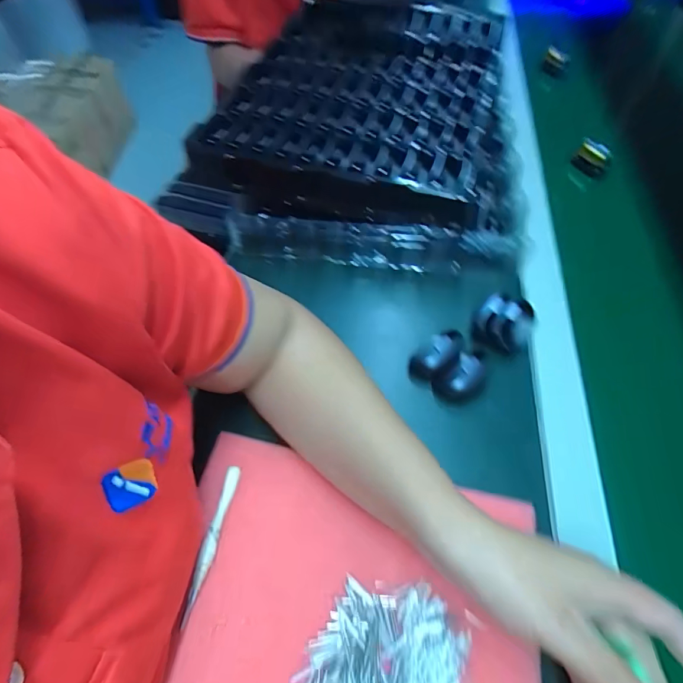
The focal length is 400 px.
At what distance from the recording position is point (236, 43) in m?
0.81

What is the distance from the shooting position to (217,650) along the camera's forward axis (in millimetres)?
268

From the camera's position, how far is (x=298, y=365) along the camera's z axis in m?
0.31

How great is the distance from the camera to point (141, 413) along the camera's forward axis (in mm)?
201

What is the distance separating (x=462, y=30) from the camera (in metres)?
0.63

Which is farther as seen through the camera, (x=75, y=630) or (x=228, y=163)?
(x=228, y=163)

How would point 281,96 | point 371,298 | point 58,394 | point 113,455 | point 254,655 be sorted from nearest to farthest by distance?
1. point 58,394
2. point 113,455
3. point 254,655
4. point 371,298
5. point 281,96

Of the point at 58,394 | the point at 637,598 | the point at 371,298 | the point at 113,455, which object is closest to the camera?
the point at 58,394

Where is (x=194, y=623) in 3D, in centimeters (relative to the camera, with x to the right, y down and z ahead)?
(-10.0, 19.2, 27.4)

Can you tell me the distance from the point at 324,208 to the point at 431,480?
0.32 meters

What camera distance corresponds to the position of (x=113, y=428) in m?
0.19

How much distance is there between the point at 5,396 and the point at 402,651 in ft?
0.90

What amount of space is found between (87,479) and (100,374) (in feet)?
0.16

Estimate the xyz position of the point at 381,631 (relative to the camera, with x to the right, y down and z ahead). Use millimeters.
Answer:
(26, 194, 273)

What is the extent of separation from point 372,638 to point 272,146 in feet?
1.64

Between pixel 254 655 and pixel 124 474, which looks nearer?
pixel 124 474

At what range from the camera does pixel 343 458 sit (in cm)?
29.6

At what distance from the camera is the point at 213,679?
0.26m

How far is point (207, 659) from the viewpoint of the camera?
0.871 feet

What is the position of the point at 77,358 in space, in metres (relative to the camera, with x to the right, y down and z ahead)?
(-0.114, 0.007, 0.171)

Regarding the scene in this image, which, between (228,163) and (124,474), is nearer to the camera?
(124,474)

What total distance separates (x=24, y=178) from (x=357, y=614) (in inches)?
12.27

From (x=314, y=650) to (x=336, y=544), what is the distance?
2.54 inches
